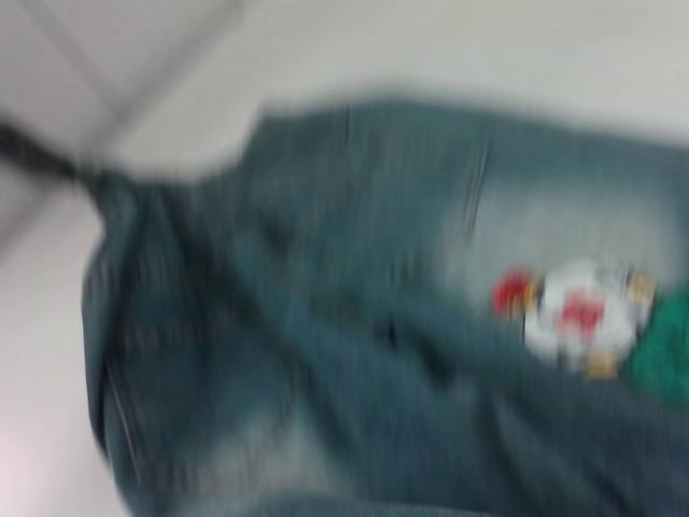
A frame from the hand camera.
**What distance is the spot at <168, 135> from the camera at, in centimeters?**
Somewhere near 83.7 cm.

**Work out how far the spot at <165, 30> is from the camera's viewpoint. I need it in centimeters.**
Its depth is about 89.1 cm.

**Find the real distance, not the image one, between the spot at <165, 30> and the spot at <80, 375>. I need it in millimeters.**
The distance is about 514 mm.

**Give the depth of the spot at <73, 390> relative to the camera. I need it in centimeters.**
Estimated at 57.6 cm.

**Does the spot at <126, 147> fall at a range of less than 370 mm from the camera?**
no

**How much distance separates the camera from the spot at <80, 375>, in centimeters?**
58.7 cm or so.

